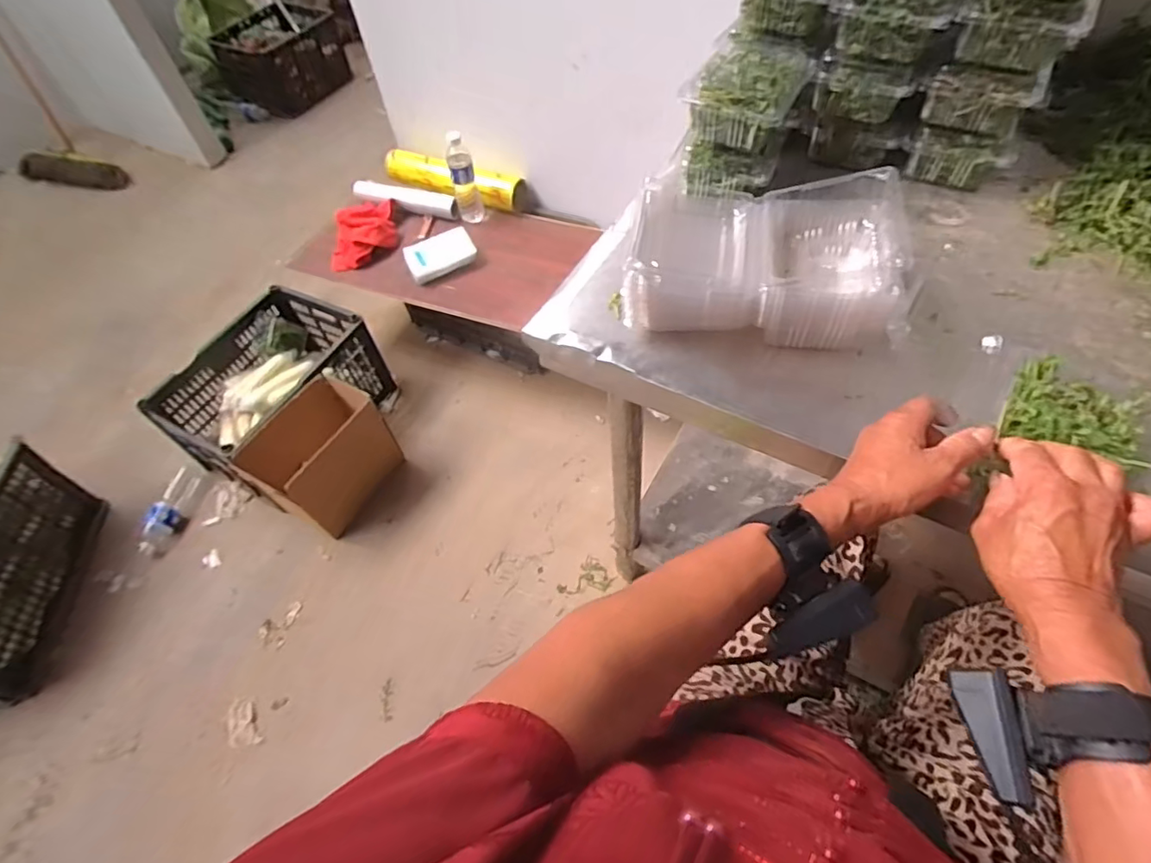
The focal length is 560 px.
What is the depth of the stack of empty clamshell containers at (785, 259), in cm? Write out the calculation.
Edge pixels: (623, 270), (914, 261)
True size ≈ 28.2 cm
Size in the image = √((914 − 623)² + (270 − 261)²) = 291 px
Distance from the camera = focal length × true size / size in the image = 560 × 28.2 / 291 = 54.3 cm
